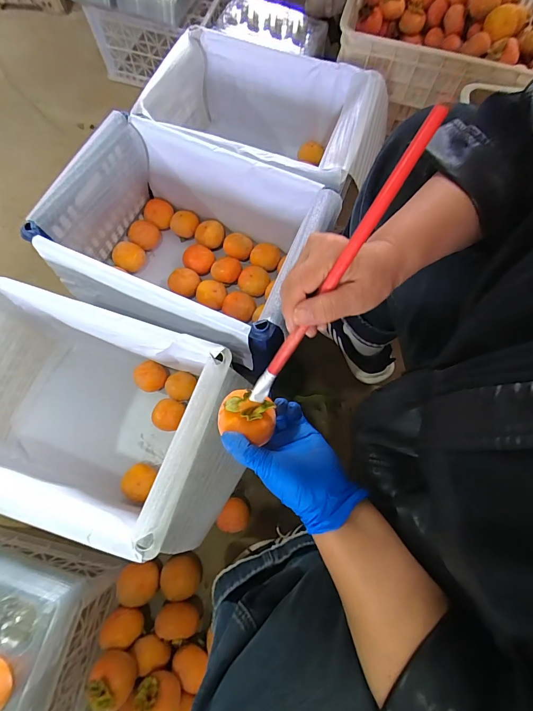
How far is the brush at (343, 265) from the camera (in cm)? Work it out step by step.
Edge pixels: (443, 105), (255, 401)
Physical size across the line of sight ≈ 27.1 cm
Size in pixels = √((443 − 255)² + (401 − 105)²) = 351 px
Focal length ≈ 350 px
Depth = focal length × physical size ÷ size in pixels = 350 × 27.1 ÷ 351 = 27.0 cm
